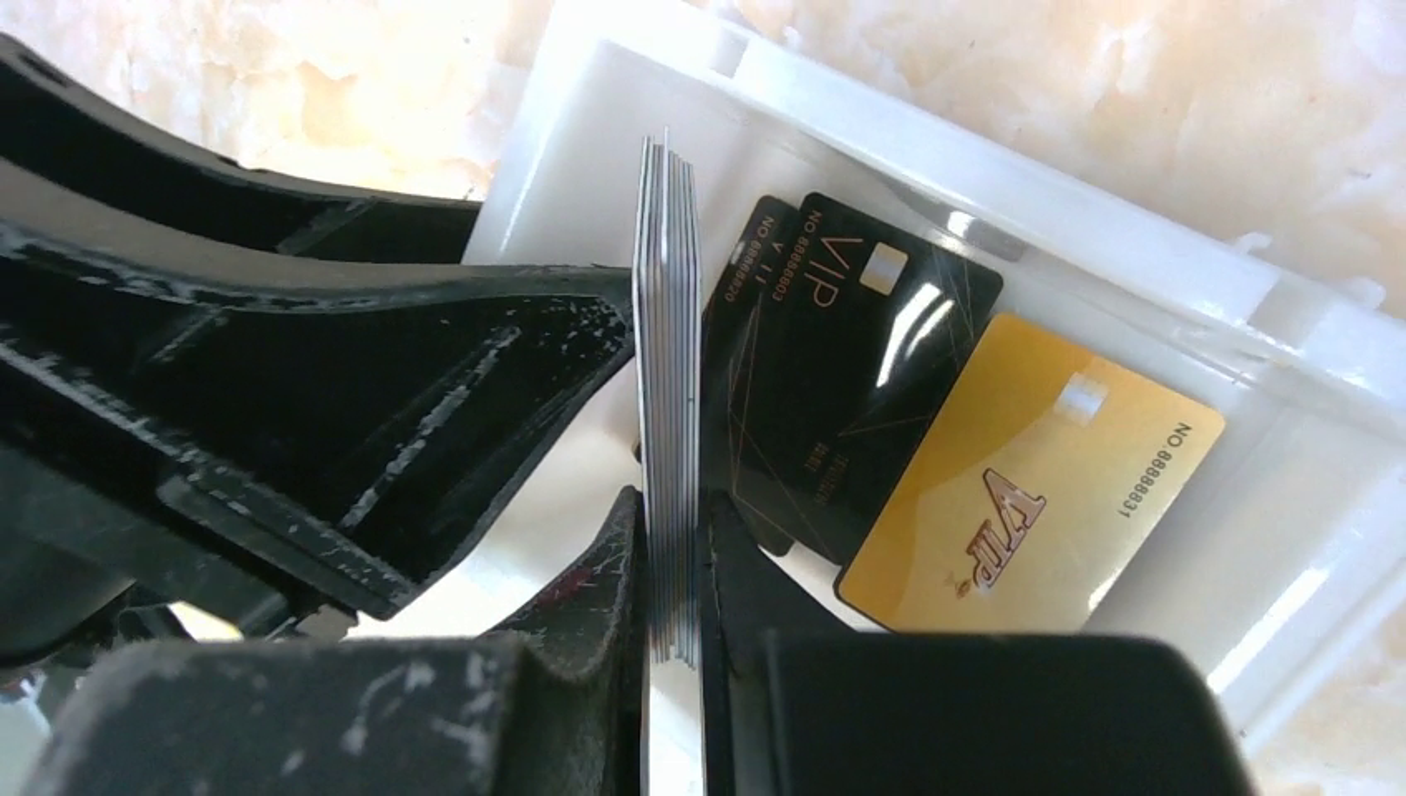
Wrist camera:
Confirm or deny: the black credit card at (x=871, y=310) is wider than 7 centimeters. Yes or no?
no
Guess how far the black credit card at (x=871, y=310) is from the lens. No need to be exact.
18 centimeters
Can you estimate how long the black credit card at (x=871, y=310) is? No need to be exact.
9 centimeters
